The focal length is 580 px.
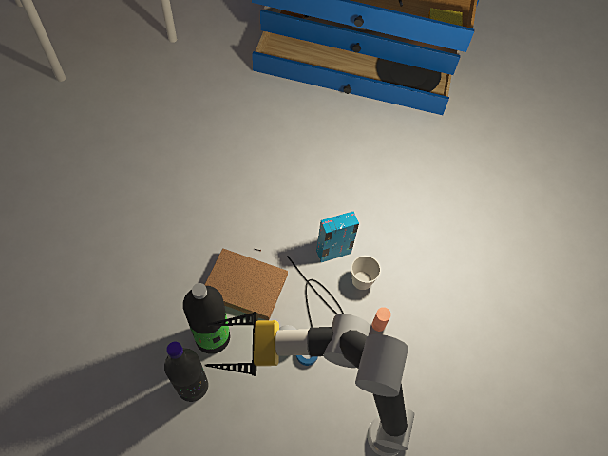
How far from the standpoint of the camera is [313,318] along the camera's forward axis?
153.1 centimetres

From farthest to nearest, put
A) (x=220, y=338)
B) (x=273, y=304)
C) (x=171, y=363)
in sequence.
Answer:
(x=273, y=304) → (x=220, y=338) → (x=171, y=363)

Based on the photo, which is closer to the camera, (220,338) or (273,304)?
(220,338)

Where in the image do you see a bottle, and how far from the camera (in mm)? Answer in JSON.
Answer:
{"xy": [185, 372], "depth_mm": 1240}

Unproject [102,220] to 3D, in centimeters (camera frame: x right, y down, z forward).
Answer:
(-56.0, -2.0, 164.5)

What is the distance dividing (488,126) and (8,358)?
5.046 ft

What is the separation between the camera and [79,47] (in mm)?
1952

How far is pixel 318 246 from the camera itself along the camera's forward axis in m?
1.582

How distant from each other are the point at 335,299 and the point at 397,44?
0.835 m

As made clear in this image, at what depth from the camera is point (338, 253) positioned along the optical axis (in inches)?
62.78

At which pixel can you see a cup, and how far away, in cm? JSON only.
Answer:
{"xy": [365, 272], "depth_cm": 159.8}

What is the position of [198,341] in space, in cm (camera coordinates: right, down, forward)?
(-25.4, 27.4, 141.2)

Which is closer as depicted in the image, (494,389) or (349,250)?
(494,389)

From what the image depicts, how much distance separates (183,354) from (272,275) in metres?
0.410

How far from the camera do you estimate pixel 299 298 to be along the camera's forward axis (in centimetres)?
155.7

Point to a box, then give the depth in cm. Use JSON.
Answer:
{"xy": [336, 236], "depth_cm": 149.5}

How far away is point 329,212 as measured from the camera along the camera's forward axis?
5.550 feet

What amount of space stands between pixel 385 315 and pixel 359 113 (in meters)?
0.728

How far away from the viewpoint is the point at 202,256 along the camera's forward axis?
1606 mm

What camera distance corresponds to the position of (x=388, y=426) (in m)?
1.179
